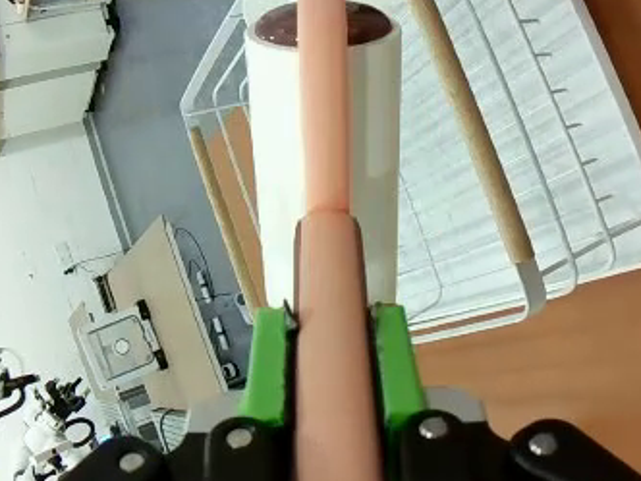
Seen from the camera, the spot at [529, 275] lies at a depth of 14.4 in.
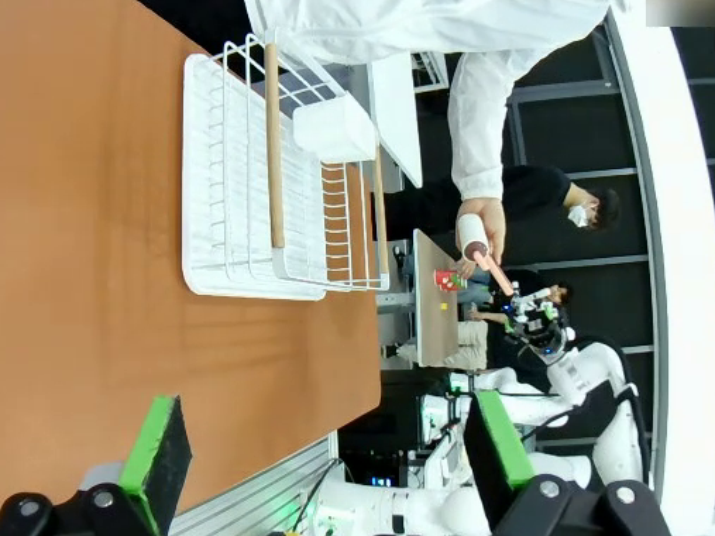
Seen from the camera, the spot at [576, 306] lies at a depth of 130.3 in.
